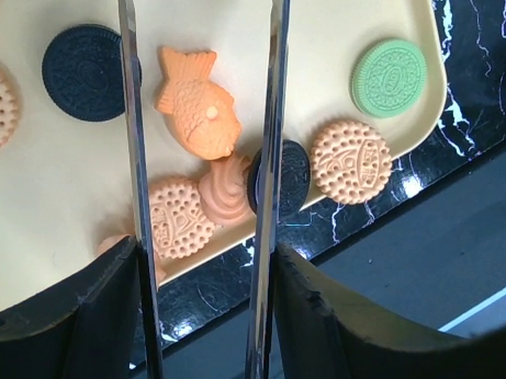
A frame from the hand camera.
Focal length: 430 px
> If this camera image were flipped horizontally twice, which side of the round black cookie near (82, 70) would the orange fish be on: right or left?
right
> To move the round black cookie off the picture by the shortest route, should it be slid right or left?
left
